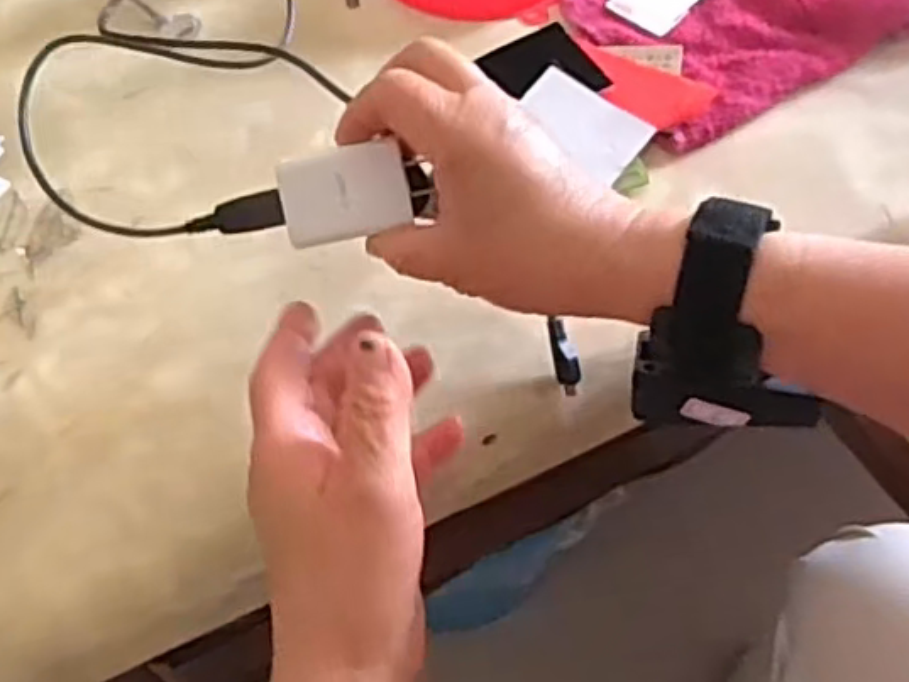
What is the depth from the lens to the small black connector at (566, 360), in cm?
41.3
